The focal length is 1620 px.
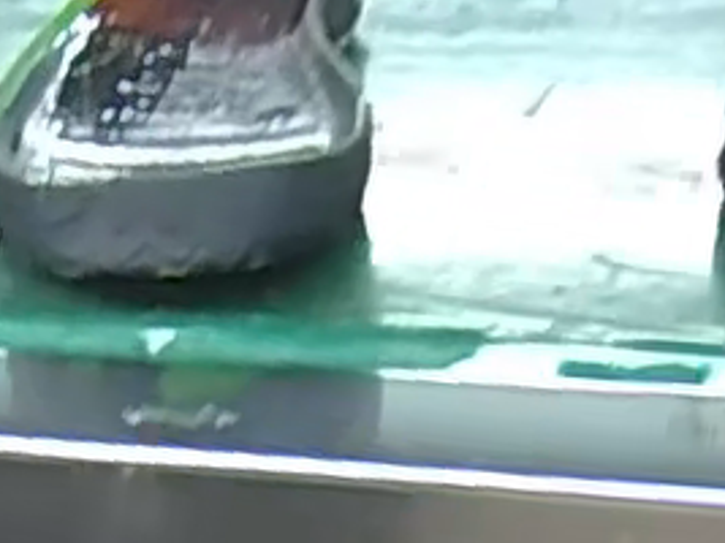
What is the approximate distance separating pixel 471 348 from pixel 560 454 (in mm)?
80

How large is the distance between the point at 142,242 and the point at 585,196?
0.131m

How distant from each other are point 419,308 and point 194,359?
0.171ft

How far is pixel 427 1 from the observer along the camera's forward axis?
0.569m

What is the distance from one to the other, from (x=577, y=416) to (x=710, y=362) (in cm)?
8.4

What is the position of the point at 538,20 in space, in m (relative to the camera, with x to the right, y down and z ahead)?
(0.057, -0.082, 0.548)

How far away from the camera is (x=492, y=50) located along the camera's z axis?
0.528m

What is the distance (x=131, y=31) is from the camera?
0.505 meters

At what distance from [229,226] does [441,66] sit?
182 millimetres

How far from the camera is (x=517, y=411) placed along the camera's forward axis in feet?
1.376

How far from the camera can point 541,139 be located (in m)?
0.464

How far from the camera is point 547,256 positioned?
0.398 m

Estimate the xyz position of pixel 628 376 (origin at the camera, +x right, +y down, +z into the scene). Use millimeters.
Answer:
(55, 22, 343)

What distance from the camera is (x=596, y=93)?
48.7 centimetres

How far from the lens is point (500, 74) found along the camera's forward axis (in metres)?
0.509

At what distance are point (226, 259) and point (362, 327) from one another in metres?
0.033

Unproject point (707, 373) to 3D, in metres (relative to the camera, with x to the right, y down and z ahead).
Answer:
(0.070, 0.021, 0.341)

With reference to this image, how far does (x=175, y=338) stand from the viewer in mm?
367
